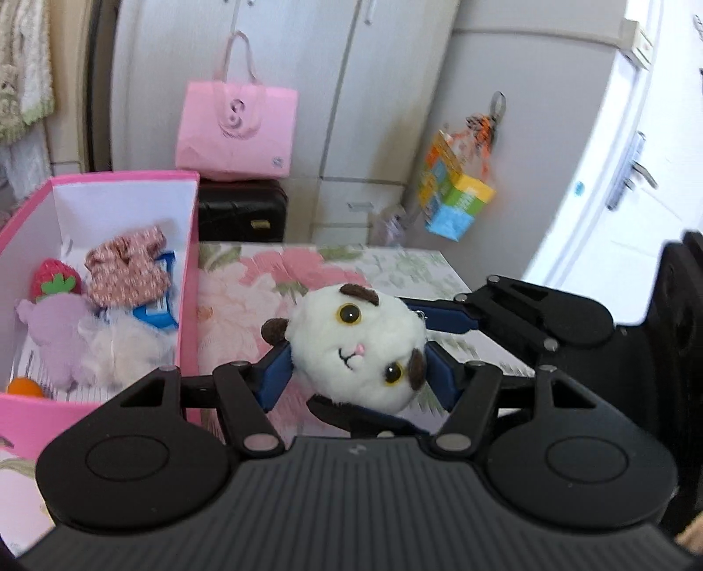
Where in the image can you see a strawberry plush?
[55, 281]

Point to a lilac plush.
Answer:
(53,330)

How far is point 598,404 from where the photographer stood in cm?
6.1

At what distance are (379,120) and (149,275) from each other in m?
0.957

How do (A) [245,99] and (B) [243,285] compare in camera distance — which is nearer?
(B) [243,285]

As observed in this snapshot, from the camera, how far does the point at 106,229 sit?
0.316 m

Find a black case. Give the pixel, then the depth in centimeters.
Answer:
(242, 211), 81.5 centimeters

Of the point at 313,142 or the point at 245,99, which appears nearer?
the point at 245,99

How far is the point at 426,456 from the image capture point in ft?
0.180

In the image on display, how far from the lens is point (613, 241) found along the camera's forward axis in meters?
0.708

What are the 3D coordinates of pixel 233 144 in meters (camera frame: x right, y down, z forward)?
(-0.321, -0.335, 0.781)

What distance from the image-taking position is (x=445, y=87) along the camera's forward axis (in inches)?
39.61

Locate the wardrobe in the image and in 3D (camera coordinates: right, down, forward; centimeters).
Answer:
[308,66], at (-13.8, -60.8, 83.4)

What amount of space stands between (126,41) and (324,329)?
1003 millimetres

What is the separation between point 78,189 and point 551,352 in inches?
18.13

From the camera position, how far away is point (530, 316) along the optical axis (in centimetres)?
16.3

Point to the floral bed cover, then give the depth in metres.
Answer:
[273, 272], 0.399 metres

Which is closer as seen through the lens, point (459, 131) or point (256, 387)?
point (256, 387)

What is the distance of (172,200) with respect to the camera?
0.332m

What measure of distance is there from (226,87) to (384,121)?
0.542 meters

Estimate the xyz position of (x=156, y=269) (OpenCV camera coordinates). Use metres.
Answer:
(-0.195, -0.001, 0.281)

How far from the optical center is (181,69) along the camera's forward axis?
696 millimetres

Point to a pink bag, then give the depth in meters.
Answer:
(237, 132), 0.777 meters
